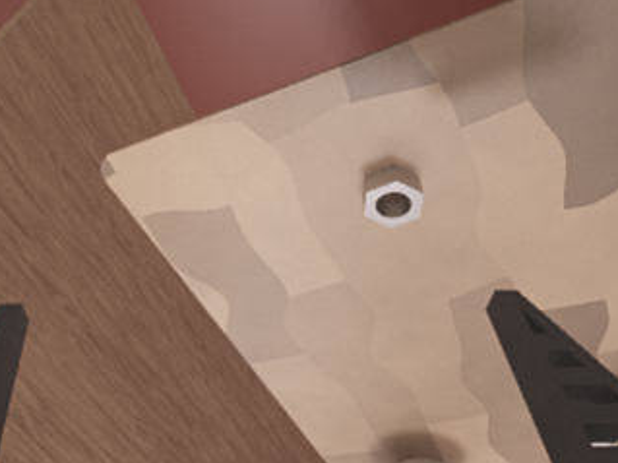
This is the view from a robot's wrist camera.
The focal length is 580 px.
[request] From the camera's viewpoint, is the surface at (68, 293) closer in than the nut near (396, 206)? (Y/N)
[reply] N
[request] is the surface at (84, 45) behind the surface at (446, 272) depth-wise
(Y/N)
[reply] Y
[request] Find the depth of the surface at (299, 318).
[reply] About 9.1 in
[request] Camera-to-surface at (444, 144) range?
[reply] About 6.8 in
[request] What distance separates the surface at (403, 163) from the camera?
[reply] About 7.0 in
[request] Let me check the distance from the surface at (84, 45) to the nut near (396, 206).
[reply] About 25.3 in
[request] Determine the distance from the surface at (446, 272) to the surface at (68, 293).
[reply] About 18.7 in
